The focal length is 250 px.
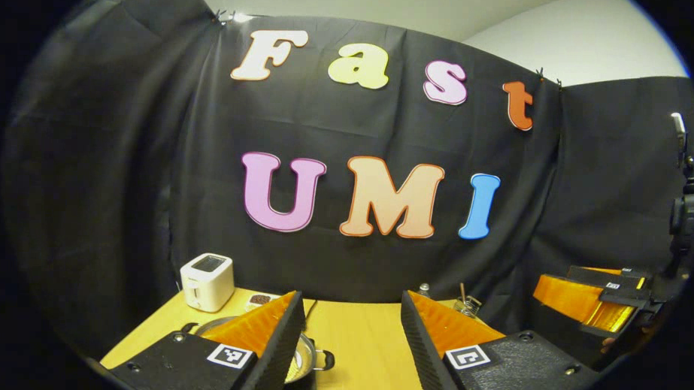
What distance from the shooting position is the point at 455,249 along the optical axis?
0.825 metres

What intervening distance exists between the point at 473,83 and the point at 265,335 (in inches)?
40.77

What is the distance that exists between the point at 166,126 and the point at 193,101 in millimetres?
160

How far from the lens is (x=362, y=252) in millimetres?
821

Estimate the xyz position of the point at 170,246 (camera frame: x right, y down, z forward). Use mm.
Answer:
(-756, 260, 803)

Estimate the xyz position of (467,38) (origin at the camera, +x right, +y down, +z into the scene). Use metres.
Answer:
(0.909, -1.344, 1.283)

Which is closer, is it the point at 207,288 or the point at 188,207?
the point at 207,288

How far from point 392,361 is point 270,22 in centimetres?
148.1

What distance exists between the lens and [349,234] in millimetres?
805

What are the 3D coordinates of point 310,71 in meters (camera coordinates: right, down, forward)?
(-0.136, -0.511, 0.762)

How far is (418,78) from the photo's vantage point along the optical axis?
763 mm

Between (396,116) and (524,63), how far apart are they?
1002 millimetres

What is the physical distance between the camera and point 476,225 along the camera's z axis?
0.807 meters

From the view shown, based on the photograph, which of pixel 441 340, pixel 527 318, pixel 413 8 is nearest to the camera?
pixel 441 340

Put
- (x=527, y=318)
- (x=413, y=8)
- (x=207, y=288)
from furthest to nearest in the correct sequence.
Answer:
(x=413, y=8) > (x=527, y=318) > (x=207, y=288)

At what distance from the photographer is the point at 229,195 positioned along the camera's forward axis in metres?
0.797

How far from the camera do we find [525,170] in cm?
77.9

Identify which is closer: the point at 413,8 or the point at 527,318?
the point at 527,318

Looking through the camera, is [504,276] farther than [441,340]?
Yes

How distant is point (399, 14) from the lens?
3.658ft

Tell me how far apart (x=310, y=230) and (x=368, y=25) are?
960 millimetres

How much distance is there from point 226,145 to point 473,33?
189.9 cm

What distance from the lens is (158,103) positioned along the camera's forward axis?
2.083ft
